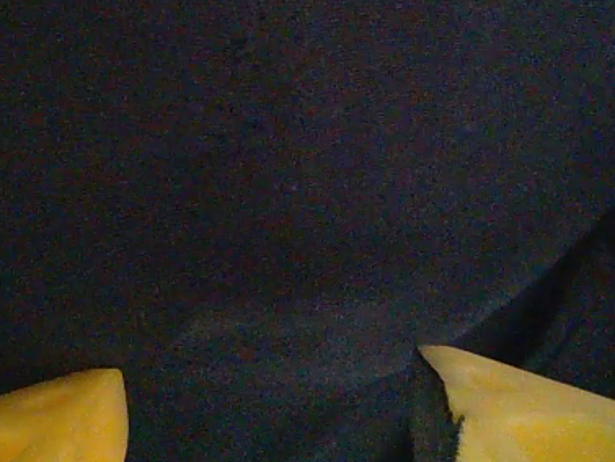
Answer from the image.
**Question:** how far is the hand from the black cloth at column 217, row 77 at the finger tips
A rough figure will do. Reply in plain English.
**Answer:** The separation between the fingertips and the black cloth at column 217, row 77 measures 4 cm.

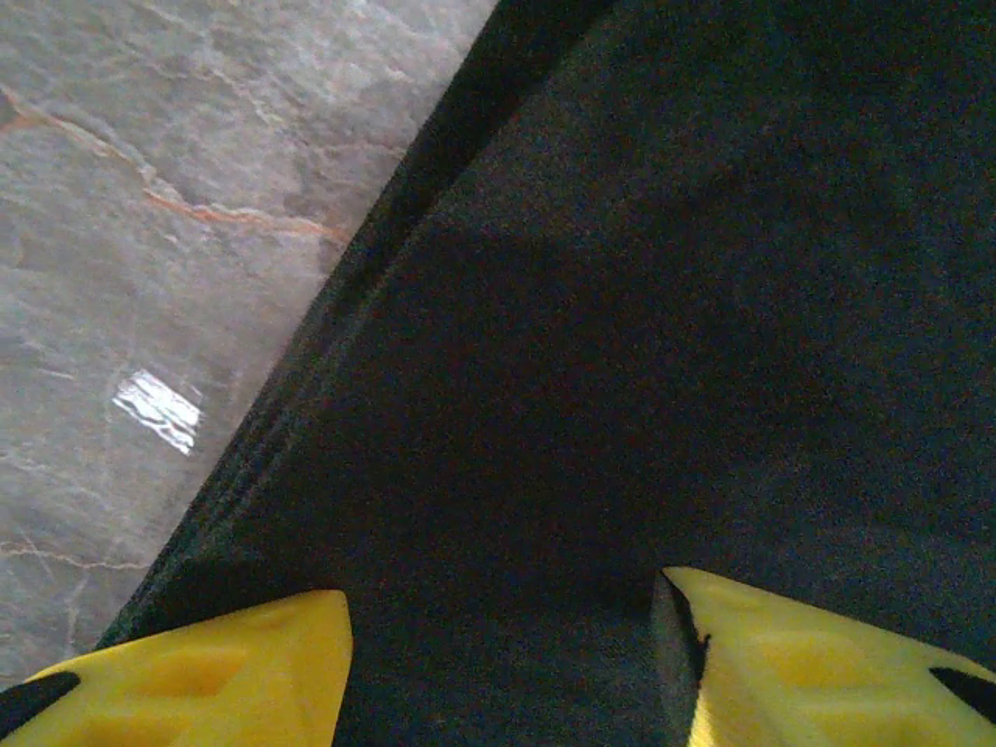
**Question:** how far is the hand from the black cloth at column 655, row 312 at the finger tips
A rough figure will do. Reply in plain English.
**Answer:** The separation between the fingertips and the black cloth at column 655, row 312 measures 5 cm.

